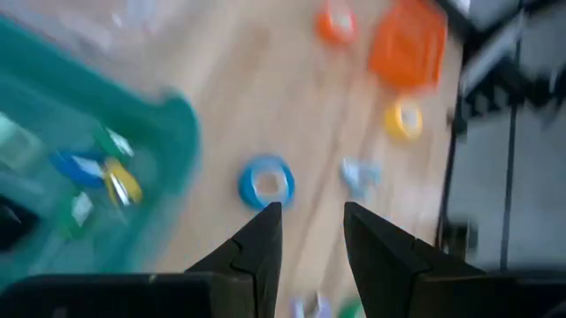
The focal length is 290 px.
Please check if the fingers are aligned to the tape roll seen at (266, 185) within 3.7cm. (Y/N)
N
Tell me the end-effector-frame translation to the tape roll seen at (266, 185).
left by 3.2cm / down by 8.1cm / forward by 19.9cm
